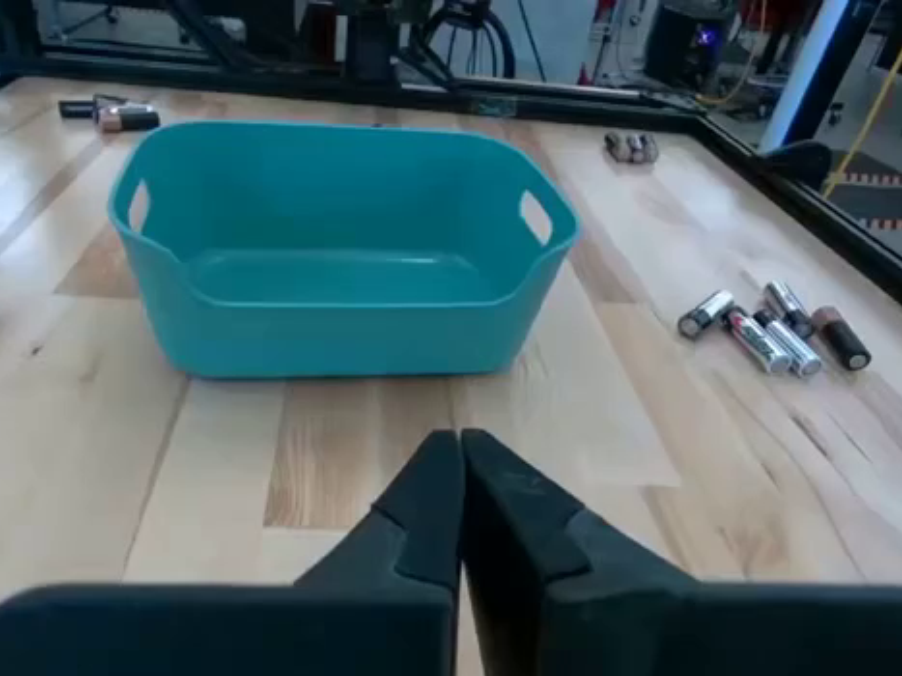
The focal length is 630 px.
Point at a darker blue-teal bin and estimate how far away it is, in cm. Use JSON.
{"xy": [344, 250], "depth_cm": 40.2}
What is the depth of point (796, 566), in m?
0.24
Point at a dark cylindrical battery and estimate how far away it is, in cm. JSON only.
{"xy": [843, 340], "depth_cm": 35.8}
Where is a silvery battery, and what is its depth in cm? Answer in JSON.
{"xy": [744, 329], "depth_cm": 35.9}
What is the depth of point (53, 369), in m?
0.29
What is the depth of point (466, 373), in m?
0.32
